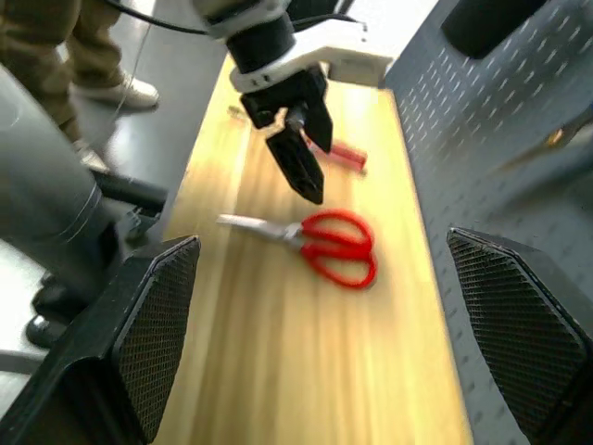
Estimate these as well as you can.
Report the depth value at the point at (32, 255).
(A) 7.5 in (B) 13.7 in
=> B
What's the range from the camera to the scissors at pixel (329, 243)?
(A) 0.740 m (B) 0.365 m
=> B
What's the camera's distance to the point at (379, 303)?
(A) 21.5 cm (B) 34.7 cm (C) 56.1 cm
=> B
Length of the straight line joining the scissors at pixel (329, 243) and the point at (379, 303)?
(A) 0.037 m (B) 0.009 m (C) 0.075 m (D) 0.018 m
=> C
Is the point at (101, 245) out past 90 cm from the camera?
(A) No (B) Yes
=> A
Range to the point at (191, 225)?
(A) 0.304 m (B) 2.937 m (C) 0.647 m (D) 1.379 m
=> A
